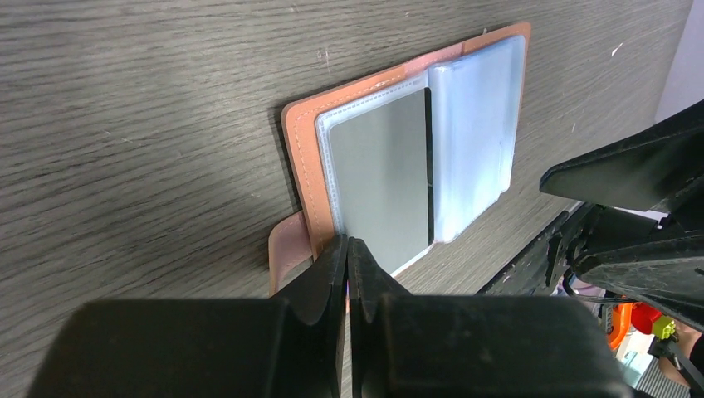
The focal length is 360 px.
What is the distance between the camera and the spot at [149, 37] in centimeters?
=> 8.9 centimeters
how far away is the spot at [569, 250] from the camera in this shot
[centimeters]
=> 39.2 centimeters
What is the true 3D distance from the spot at [149, 37] to the spot at [501, 175] in centimeters?
=> 19.7 centimeters
I'd like the distance from the camera to the spot at [354, 130]. [centimeters]
=> 13.7 centimeters
what depth is the spot at [276, 320] at
[centimeters]
=> 3.9 centimeters
Say which is nearer to the lens: the spot at [501, 175] or the spot at [648, 251].
=> the spot at [648, 251]
